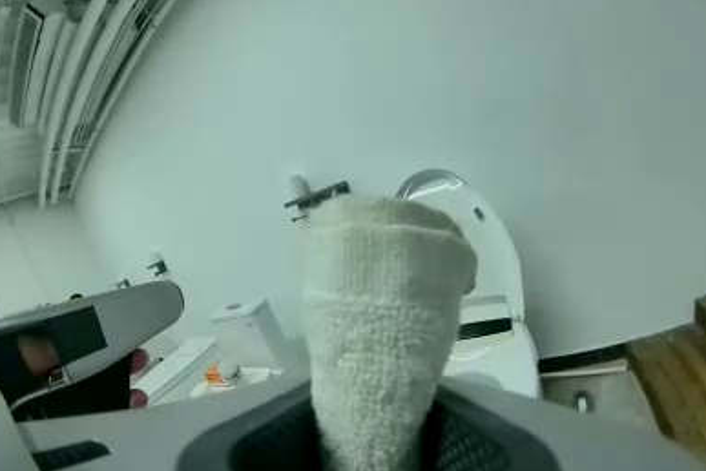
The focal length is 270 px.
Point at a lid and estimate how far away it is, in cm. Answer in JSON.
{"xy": [444, 190], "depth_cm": 86.8}
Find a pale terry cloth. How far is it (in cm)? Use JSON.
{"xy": [391, 269], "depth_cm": 6.8}
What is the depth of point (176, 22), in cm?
122.7
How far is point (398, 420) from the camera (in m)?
0.070
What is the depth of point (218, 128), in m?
1.320
